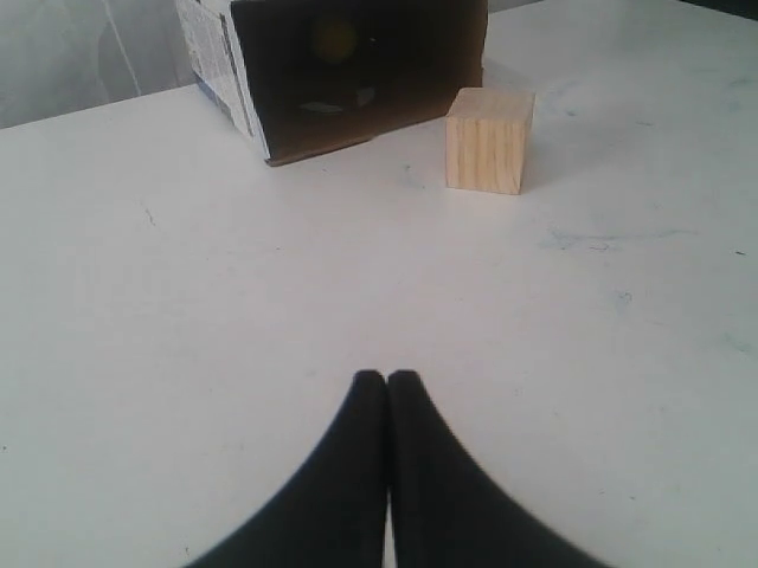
Is the box at (303, 101) to the right of the cube at (488, 118) or to the left of it, in the image?
left
Is the 0.089 meters finger gap too small to fit the cube at (488, 118)?
no
